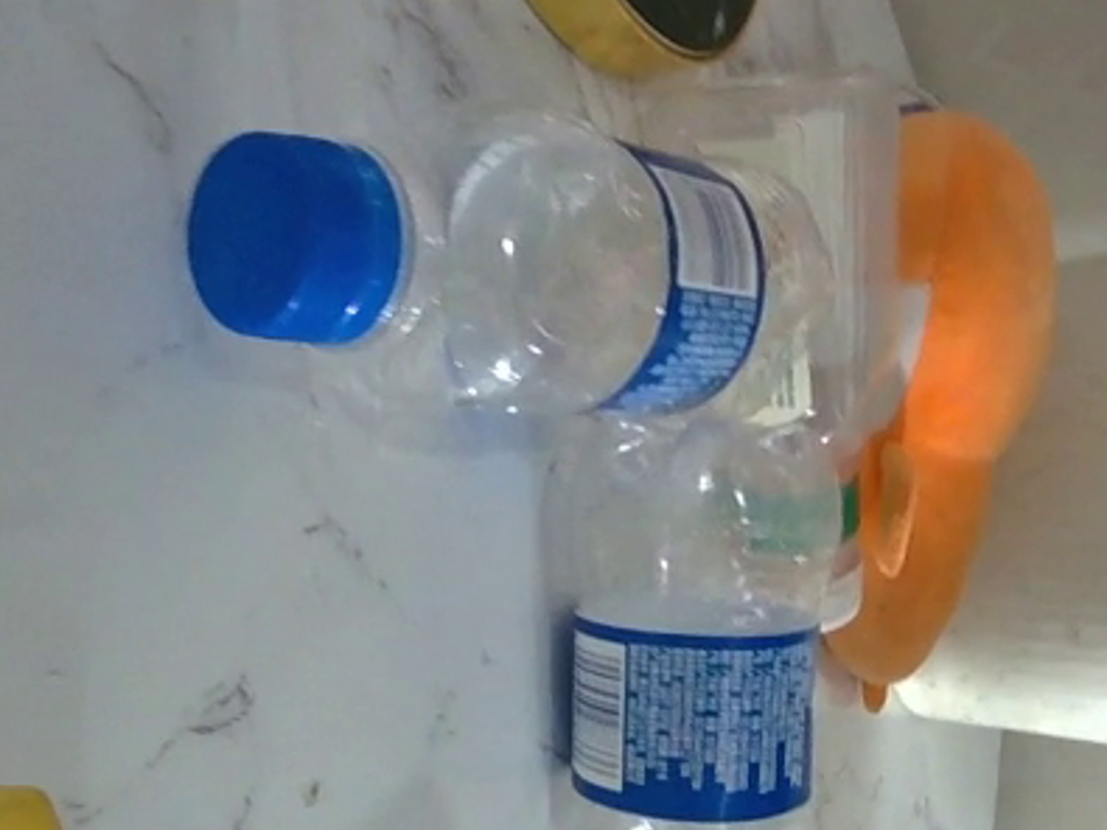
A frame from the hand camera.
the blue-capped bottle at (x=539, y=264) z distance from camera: 18 centimeters.
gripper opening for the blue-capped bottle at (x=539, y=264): 5 centimeters.
